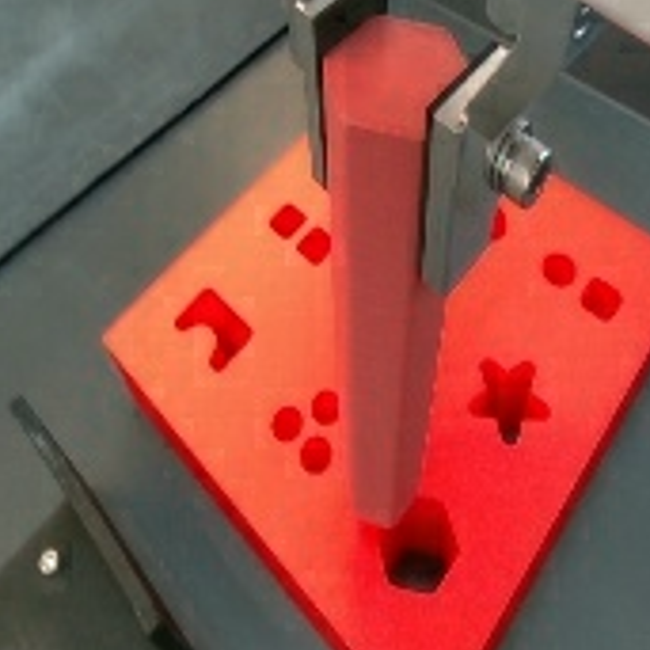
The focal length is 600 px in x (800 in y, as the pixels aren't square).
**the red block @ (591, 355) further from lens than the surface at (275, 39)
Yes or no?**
no

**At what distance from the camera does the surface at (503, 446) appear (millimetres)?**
About 266 millimetres.

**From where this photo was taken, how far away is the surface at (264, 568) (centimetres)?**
I'd estimate 30.7 centimetres.

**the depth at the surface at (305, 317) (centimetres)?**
Close to 31.6 centimetres.

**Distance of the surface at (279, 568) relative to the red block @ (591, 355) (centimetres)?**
roughly 16.7 centimetres

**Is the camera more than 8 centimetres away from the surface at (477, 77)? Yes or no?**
yes

